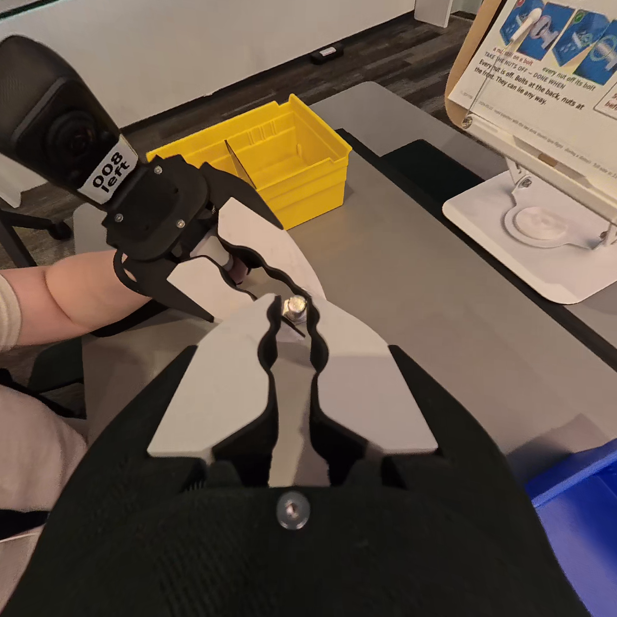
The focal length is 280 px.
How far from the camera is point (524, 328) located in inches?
13.94

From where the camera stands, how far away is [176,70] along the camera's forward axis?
215.8cm

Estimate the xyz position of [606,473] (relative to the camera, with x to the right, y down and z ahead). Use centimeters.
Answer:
(26.6, 14.8, 26.3)

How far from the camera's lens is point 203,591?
0.040 meters

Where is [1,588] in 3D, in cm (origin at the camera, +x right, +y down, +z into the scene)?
(-26.2, 23.8, 22.6)

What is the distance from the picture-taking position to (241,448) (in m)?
0.067

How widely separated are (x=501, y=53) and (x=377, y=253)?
9.61 inches

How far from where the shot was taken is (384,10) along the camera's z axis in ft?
8.393

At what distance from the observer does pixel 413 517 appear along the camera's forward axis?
0.163 ft

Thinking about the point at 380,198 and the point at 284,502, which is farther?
the point at 380,198

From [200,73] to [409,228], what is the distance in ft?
8.852

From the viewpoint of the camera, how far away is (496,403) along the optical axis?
315mm

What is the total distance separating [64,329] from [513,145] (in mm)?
576

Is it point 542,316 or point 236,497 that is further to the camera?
point 542,316

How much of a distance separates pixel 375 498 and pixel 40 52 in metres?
0.179

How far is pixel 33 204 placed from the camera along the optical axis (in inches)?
76.90

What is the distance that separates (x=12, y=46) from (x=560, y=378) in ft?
1.555

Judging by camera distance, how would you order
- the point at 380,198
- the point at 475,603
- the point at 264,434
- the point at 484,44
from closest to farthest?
the point at 475,603, the point at 264,434, the point at 484,44, the point at 380,198

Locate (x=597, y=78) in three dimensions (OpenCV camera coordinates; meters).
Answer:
(0.246, -0.196, 0.256)

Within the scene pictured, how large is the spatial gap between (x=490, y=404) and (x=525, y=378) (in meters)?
0.053

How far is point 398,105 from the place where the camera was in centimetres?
63.6

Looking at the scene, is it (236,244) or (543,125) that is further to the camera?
(543,125)

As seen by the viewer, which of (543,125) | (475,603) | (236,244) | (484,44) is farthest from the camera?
(484,44)
